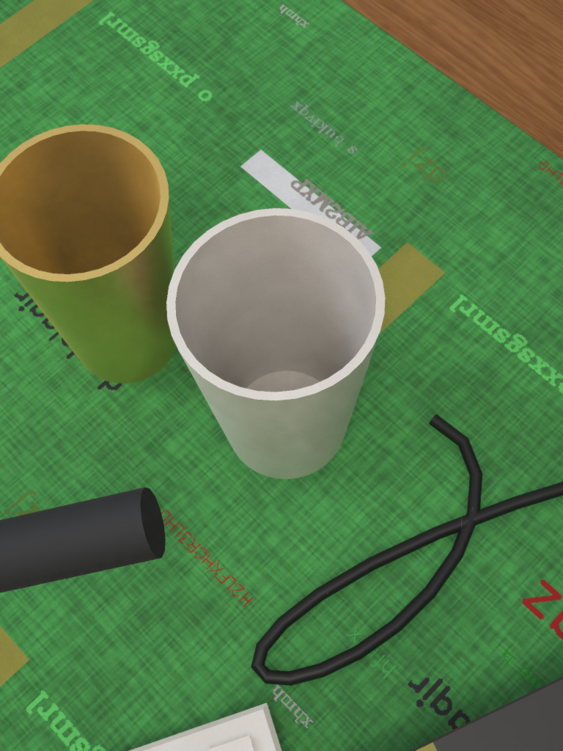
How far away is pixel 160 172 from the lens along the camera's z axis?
376mm

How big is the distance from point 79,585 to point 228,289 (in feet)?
0.451

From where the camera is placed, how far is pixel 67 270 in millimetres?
442

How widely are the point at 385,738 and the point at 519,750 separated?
5.8cm

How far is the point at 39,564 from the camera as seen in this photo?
1.009 feet

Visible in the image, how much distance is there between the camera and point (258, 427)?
0.367m

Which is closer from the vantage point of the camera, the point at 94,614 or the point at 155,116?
the point at 94,614

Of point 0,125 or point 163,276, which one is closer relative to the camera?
point 163,276

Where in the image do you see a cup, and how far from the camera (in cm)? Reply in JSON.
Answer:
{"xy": [278, 333], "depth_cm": 42.9}

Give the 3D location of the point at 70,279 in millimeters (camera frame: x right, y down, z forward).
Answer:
(-73, -33, 358)

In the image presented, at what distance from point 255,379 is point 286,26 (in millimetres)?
206

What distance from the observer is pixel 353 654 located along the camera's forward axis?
1.317 ft

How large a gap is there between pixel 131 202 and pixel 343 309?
0.097 metres

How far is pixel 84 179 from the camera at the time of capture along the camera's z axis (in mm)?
407

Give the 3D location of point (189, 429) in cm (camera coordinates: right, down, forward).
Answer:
(-4.0, 2.3, 44.9)

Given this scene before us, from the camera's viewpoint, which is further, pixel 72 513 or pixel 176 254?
pixel 176 254

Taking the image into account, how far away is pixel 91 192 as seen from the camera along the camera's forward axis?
41.4 centimetres

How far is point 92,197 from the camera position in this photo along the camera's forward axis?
417mm
